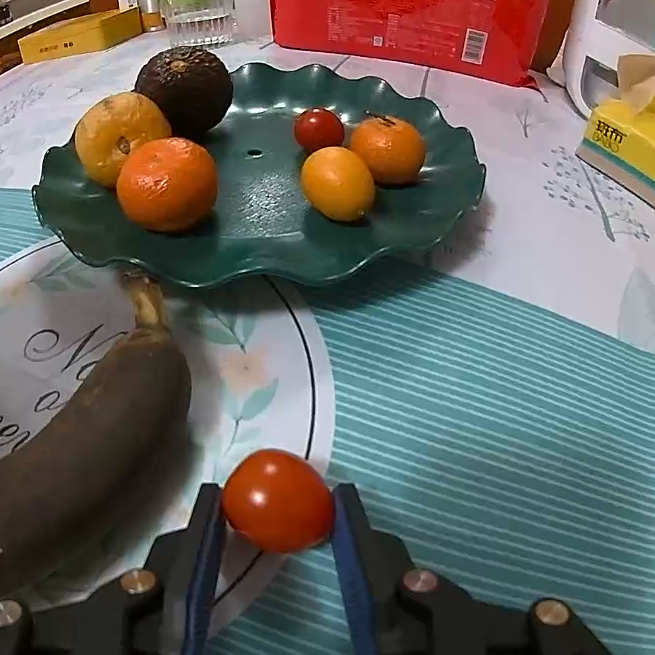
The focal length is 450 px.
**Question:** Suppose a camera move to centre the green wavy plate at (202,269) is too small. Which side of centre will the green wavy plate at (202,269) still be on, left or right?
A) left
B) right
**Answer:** A) left

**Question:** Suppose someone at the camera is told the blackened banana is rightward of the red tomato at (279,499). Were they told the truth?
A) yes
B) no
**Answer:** B) no

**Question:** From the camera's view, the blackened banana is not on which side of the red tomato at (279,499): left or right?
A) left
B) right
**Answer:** B) right

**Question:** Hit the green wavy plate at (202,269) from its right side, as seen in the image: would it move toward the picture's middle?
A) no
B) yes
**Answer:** A) no

